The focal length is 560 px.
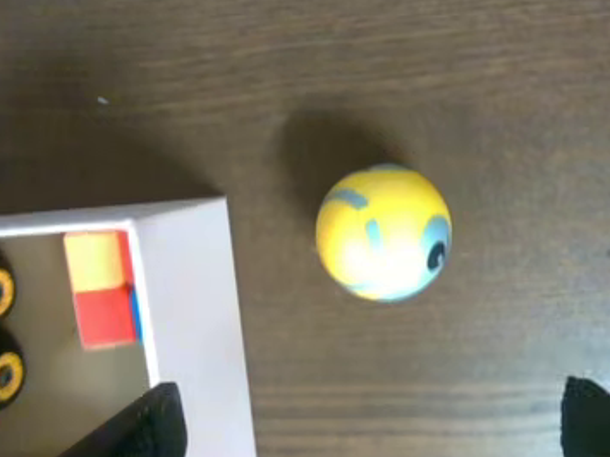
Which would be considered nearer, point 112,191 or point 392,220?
point 392,220

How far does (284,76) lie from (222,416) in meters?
0.160

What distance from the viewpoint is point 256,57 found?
27.3 cm

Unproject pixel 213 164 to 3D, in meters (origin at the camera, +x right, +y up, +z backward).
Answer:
(-0.045, 0.032, -0.283)

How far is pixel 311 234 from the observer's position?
27.9cm

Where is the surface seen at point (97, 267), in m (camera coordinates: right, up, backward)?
(-0.086, -0.016, -0.243)

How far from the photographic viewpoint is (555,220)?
25.9 centimetres

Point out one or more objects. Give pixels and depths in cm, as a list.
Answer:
- yellow ball (384, 234): 21.6 cm

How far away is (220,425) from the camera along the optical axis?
0.817 feet

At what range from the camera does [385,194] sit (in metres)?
0.219

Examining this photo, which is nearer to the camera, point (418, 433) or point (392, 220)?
point (392, 220)

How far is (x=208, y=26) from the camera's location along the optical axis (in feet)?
0.902

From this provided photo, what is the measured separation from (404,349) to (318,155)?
0.348 ft

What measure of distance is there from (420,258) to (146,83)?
0.163m

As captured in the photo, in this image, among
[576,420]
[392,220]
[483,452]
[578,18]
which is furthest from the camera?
[483,452]

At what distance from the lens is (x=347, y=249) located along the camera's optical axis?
0.223 metres

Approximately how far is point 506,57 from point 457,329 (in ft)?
0.439

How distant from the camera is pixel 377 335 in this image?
28.0 centimetres
